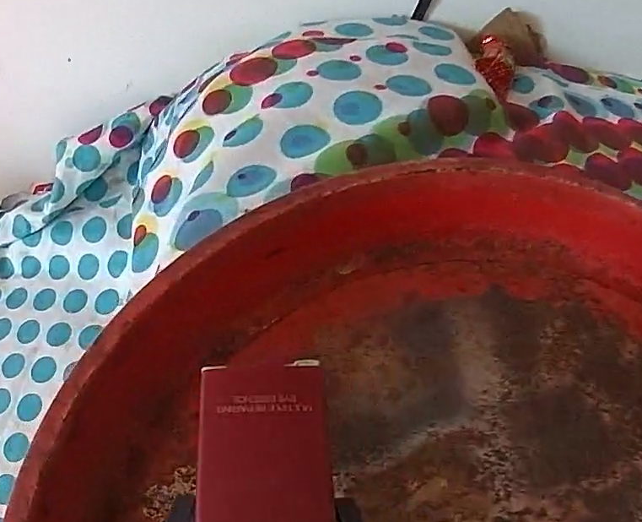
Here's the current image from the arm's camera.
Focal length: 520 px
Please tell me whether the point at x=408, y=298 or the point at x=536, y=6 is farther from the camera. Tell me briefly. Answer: My answer is the point at x=536, y=6.
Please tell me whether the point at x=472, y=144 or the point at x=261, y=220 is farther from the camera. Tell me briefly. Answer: My answer is the point at x=472, y=144.
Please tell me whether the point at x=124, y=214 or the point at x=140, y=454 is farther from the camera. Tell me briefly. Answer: My answer is the point at x=124, y=214.
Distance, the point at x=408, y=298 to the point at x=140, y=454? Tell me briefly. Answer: It comes to 12.0 cm.
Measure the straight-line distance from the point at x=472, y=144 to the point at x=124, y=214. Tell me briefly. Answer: The distance is about 29.1 cm.
